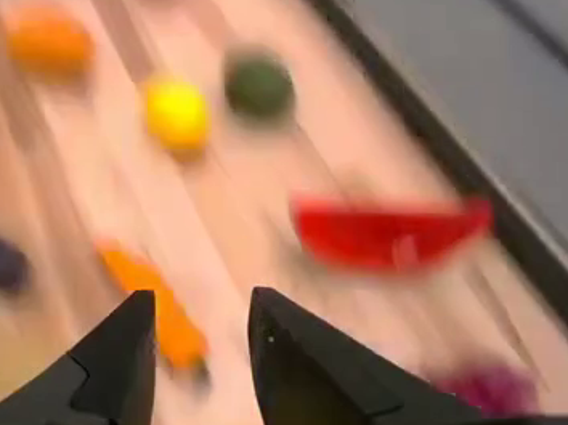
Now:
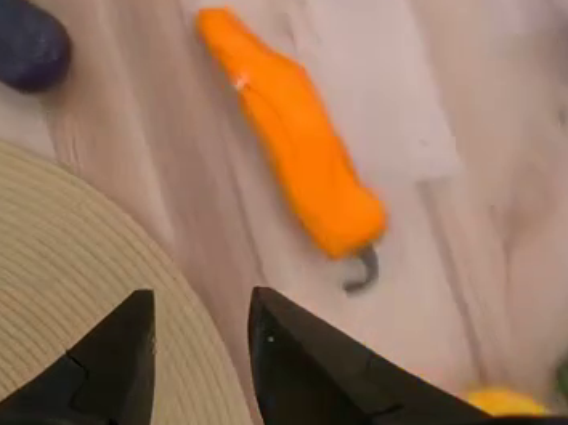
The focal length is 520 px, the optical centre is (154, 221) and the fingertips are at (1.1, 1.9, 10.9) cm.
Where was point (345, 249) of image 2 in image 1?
[186, 363]
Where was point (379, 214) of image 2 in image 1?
[204, 341]
